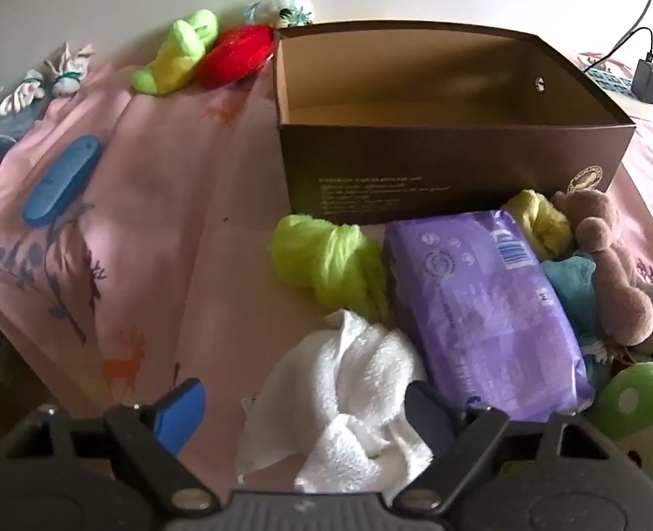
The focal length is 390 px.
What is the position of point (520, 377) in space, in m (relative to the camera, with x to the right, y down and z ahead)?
(0.107, 0.059, 0.187)

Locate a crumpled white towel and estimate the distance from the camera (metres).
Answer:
[342, 393], 0.194 metres

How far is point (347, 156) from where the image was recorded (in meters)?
0.263

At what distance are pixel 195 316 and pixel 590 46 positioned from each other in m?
0.880

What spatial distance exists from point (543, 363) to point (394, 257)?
11.5 centimetres

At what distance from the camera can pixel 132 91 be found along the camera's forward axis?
0.522m

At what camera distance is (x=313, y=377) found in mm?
198

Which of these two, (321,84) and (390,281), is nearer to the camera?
(390,281)

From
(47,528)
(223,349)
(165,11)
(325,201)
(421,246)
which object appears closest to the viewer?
(47,528)

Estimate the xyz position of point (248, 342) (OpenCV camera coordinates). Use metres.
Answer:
(-0.057, 0.056, 0.276)

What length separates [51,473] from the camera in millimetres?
52

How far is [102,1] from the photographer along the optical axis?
1.660ft

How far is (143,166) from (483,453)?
462mm

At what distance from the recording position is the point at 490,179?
0.933 ft

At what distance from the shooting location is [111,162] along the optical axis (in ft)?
1.388

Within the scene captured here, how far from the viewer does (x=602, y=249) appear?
0.771 ft

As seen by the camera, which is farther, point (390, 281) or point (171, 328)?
point (171, 328)

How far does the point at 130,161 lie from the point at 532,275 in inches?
17.56
